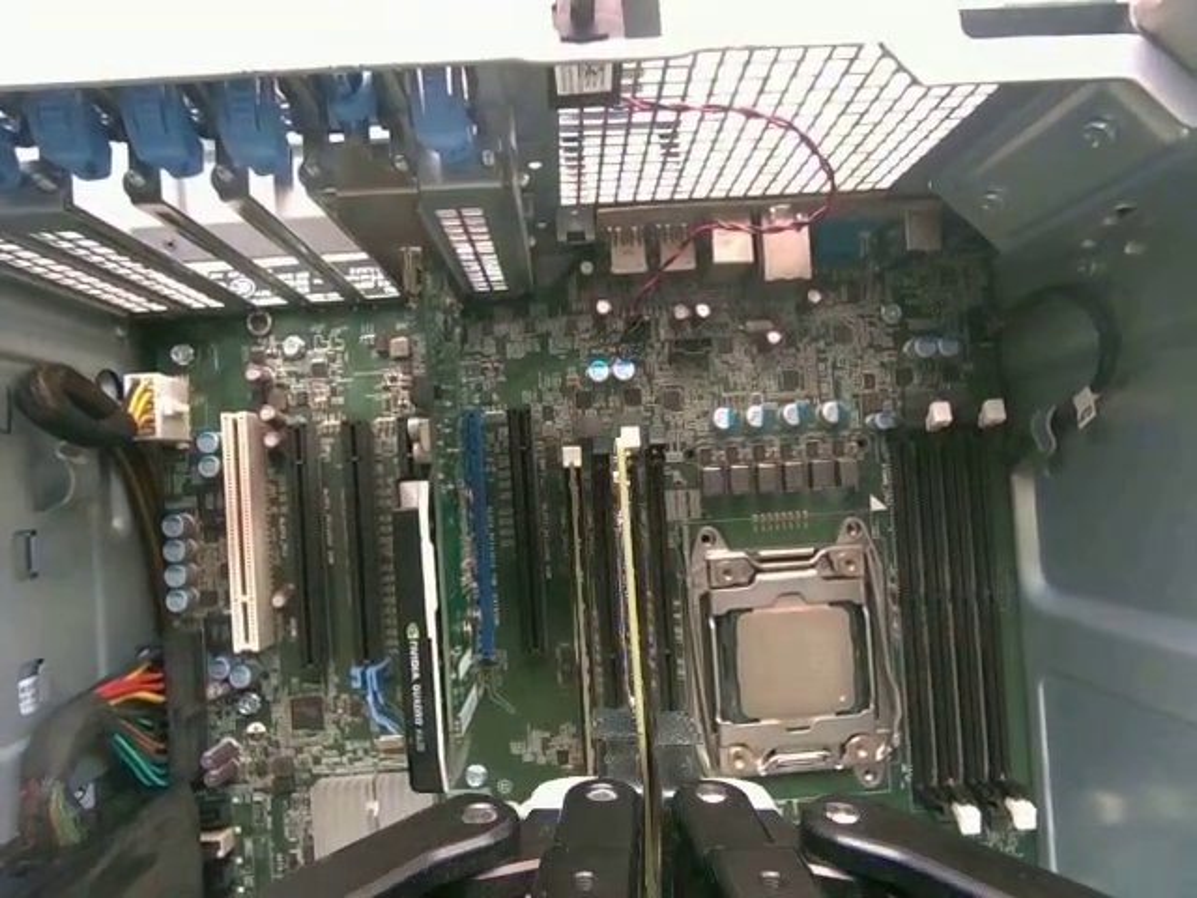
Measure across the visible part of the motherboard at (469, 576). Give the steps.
True size ≈ 31.3 cm
Edges: (169, 600), (1004, 534)
Size in the image = sqrt((1004 - 169)^2 + (600 - 534)^2) = 838 px
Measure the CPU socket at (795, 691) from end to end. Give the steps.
True size ≈ 8.2 cm
Edges: (786, 549), (800, 769)
Size in the image = sqrt((800 - 786)^2 + (769 - 549)^2) = 220 px
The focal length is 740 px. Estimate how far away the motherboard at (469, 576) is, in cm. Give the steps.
Depth = focal length * true size / size in the image = 740 * 31.3 / 838 = 27.6 cm
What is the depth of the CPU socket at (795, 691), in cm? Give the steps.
Depth = focal length * true size / size in the image = 740 * 8.2 / 220 = 27.6 cm
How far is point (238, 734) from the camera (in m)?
0.273
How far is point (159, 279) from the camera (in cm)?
23.0
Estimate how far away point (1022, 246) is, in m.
0.233
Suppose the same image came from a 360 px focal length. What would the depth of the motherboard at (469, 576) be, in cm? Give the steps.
Depth = focal length * true size / size in the image = 360 * 31.3 / 838 = 13.4 cm
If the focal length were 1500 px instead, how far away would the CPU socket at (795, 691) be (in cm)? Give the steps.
Depth = focal length * true size / size in the image = 1500 * 8.2 / 220 = 55.9 cm
